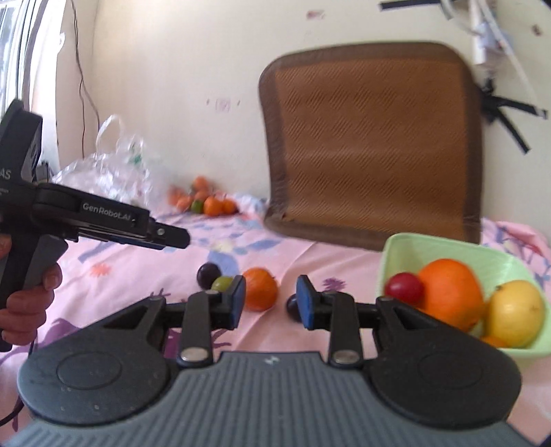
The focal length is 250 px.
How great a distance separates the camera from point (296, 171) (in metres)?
0.46

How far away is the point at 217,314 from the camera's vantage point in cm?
9.1

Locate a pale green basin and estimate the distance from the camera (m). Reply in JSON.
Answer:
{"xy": [458, 248], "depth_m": 0.232}

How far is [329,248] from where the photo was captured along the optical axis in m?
0.34

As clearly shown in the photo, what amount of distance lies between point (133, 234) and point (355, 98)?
14.80 inches

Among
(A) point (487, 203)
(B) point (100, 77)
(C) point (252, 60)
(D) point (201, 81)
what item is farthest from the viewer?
(B) point (100, 77)

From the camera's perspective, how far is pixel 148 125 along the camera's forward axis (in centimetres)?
59.2

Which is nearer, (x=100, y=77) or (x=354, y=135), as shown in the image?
(x=354, y=135)

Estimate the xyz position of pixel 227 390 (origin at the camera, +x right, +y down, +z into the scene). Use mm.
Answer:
(-9, 36, 45)

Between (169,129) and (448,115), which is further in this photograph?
(169,129)

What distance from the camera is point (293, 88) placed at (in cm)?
40.4

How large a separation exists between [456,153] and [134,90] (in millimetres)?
763

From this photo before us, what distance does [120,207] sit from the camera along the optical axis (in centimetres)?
14.8

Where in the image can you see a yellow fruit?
(515, 313)

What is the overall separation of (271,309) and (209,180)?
1.322 ft

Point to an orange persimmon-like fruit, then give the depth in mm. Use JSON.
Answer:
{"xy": [261, 289], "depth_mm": 216}

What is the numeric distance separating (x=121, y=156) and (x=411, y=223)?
59.7 cm

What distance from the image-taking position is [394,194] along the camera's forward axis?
0.39 m

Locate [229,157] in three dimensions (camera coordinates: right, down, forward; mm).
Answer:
(-83, -132, 524)

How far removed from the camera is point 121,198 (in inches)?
18.38
